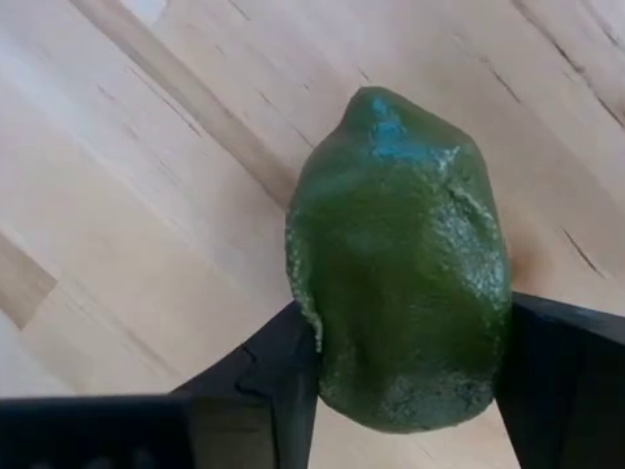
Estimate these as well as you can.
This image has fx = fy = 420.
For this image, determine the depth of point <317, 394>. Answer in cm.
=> 9
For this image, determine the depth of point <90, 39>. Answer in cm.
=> 13
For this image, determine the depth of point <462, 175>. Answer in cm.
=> 7
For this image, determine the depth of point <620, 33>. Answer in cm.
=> 9
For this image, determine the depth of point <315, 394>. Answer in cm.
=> 9
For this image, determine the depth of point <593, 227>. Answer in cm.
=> 11
